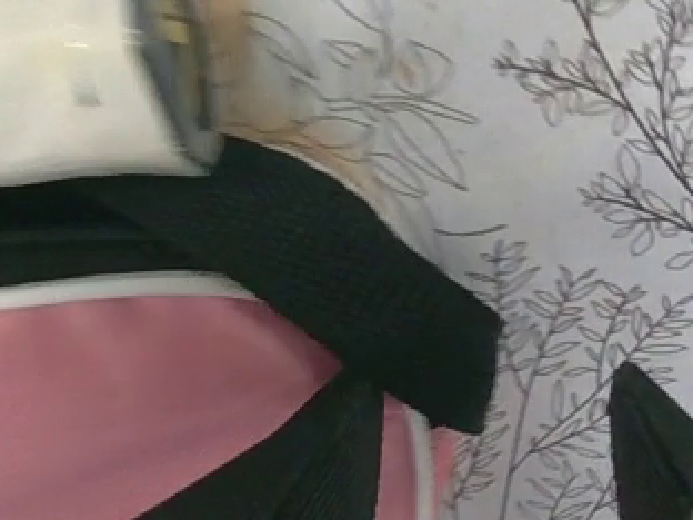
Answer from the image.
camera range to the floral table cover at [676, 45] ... 14 cm
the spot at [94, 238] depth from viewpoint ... 14 cm
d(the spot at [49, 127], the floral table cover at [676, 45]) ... 9 cm
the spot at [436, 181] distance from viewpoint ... 16 cm
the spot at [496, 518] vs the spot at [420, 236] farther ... the spot at [496, 518]
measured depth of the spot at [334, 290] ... 14 cm
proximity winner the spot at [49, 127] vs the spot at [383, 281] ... the spot at [49, 127]
